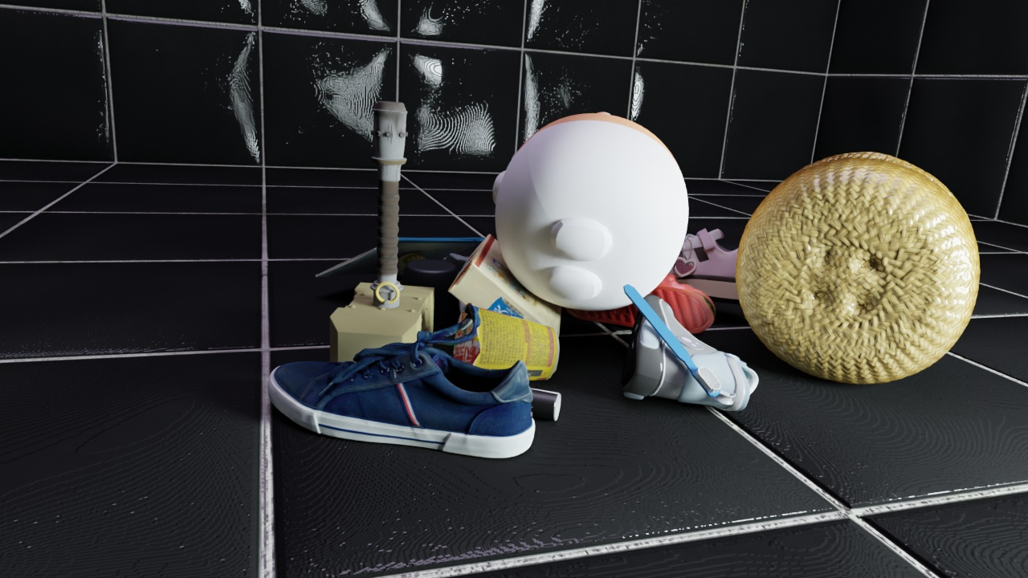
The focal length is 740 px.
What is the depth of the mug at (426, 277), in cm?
109.6
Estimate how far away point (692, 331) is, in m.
1.154
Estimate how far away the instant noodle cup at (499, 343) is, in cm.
90.6
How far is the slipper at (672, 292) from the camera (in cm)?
111.7
